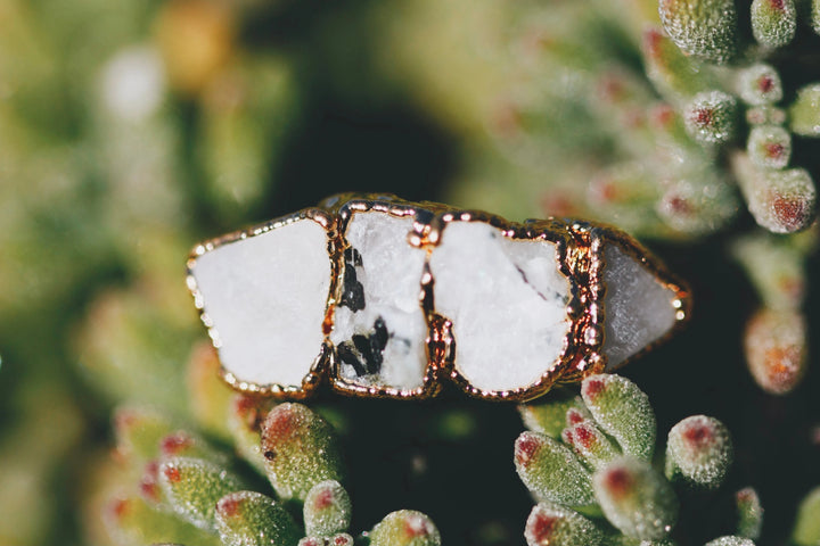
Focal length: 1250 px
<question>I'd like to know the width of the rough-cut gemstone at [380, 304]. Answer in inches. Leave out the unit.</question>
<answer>0.2</answer>
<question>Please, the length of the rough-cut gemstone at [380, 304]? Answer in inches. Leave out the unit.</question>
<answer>0.4</answer>
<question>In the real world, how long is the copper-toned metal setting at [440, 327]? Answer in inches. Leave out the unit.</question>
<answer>1.2</answer>
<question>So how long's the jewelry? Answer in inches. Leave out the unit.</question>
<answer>1.2</answer>
